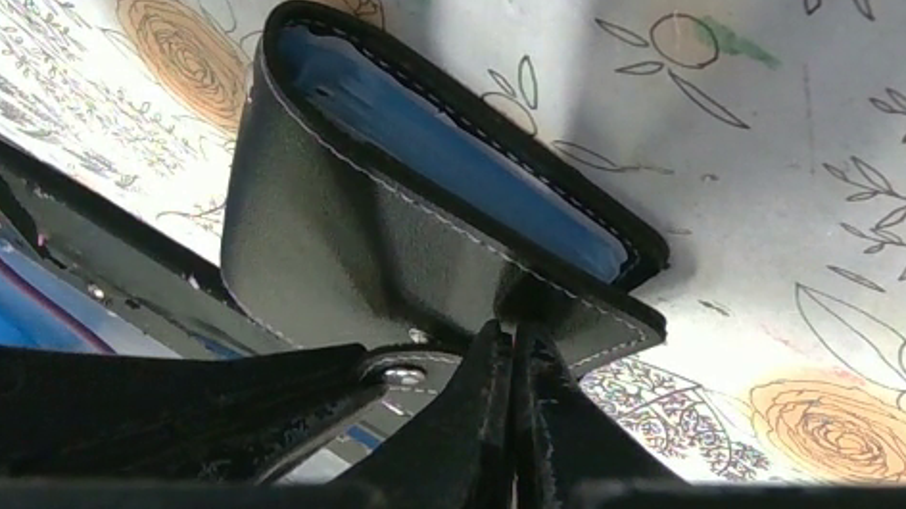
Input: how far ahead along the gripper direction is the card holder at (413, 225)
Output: 0.2 inches.
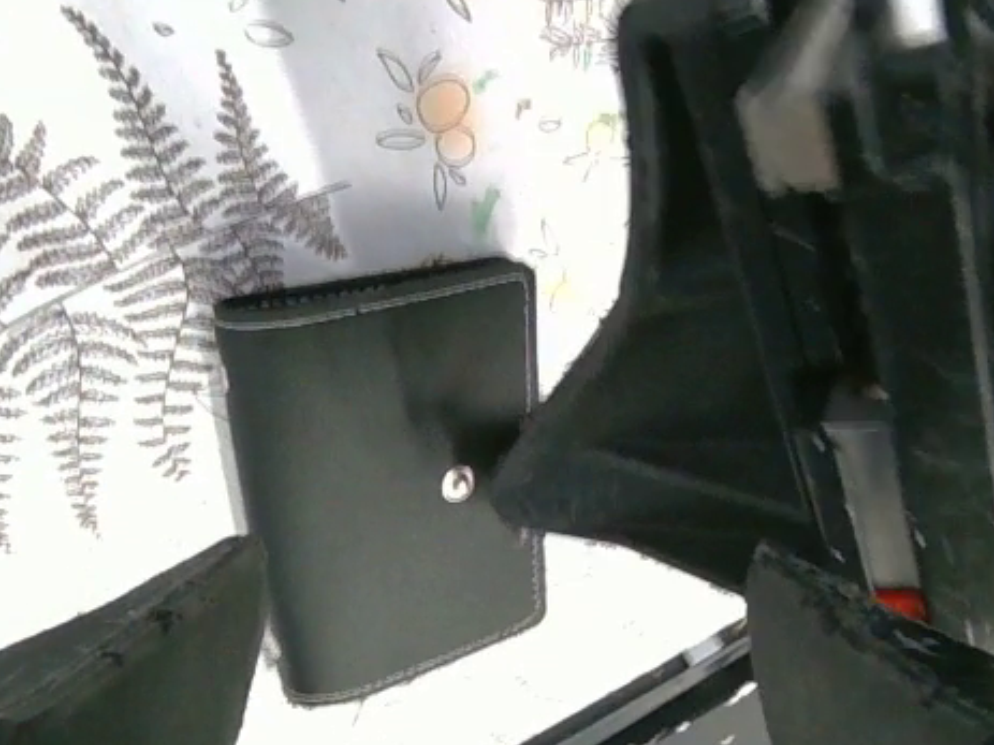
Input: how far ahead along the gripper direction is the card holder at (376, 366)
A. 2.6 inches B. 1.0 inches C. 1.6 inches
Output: A
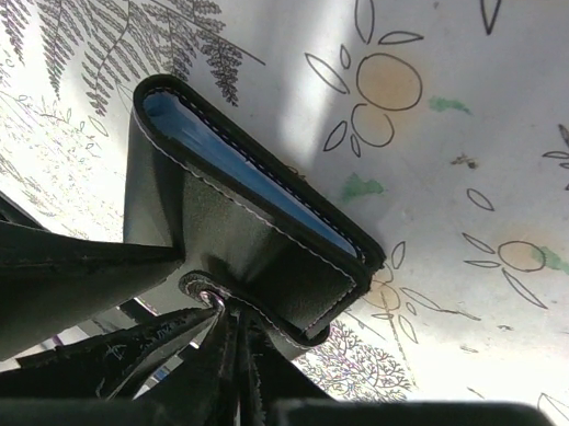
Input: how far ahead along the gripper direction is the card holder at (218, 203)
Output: 0.2 inches.
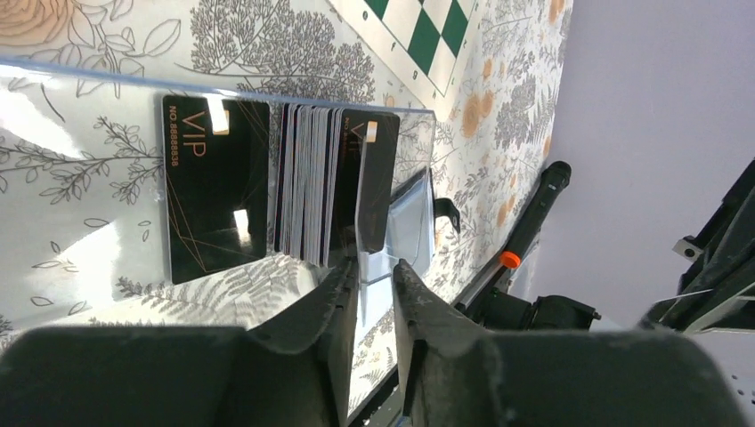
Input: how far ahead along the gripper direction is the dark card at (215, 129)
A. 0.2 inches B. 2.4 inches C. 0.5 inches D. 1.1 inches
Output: B
